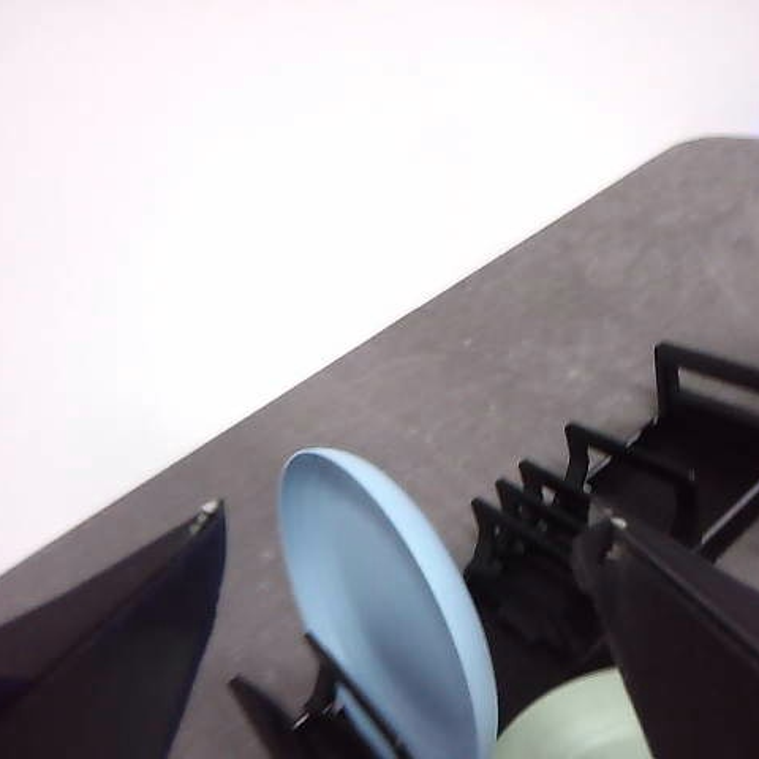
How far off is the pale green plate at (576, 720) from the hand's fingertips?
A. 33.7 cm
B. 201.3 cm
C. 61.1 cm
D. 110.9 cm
A
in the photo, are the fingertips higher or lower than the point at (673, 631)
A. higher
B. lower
A
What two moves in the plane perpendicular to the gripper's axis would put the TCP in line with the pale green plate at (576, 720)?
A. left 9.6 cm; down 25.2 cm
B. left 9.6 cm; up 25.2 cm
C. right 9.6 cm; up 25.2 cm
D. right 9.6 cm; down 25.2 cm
D
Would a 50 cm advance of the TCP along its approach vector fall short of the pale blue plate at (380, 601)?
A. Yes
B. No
B
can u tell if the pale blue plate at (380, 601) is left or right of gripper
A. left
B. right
A
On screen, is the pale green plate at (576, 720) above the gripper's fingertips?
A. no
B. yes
A
